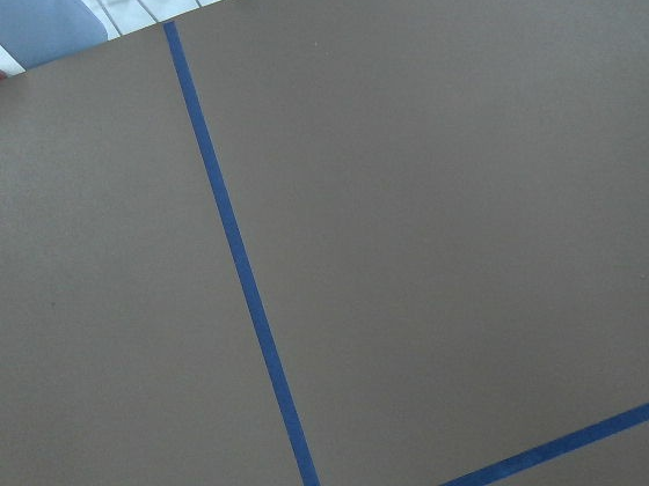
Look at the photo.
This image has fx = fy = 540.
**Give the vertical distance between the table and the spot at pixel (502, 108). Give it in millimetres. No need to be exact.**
0 mm.

